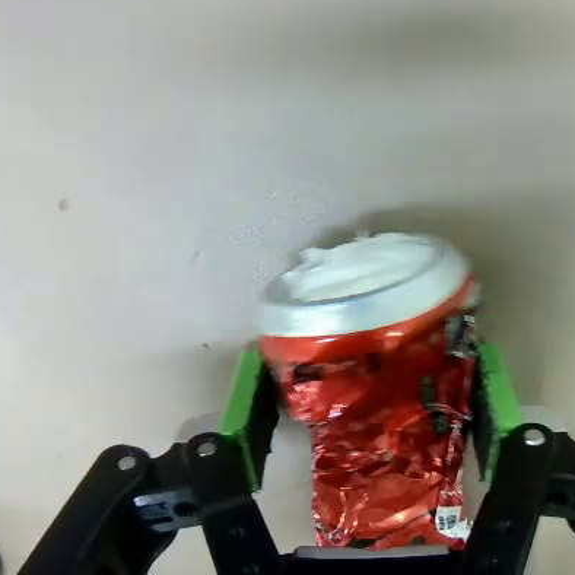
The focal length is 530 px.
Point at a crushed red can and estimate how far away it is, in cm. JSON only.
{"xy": [361, 314], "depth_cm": 11.5}
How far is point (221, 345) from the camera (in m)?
0.16
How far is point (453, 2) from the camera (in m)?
0.14
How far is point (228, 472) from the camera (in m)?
0.09
